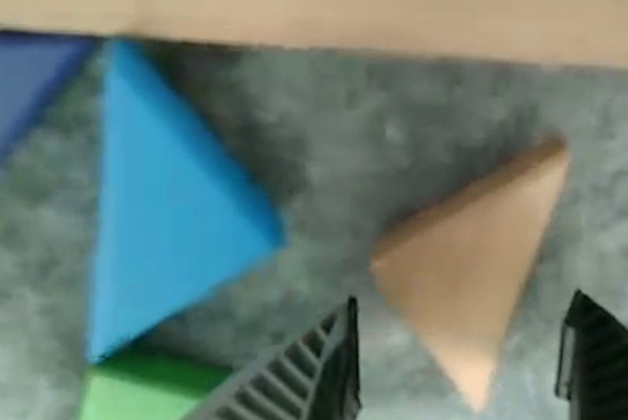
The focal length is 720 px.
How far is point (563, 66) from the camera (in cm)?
10.2
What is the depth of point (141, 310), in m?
0.10
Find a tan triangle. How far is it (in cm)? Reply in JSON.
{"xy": [472, 259], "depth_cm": 11.0}
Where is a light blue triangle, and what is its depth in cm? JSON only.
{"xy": [168, 219], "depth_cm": 9.4}
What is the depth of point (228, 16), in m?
0.08
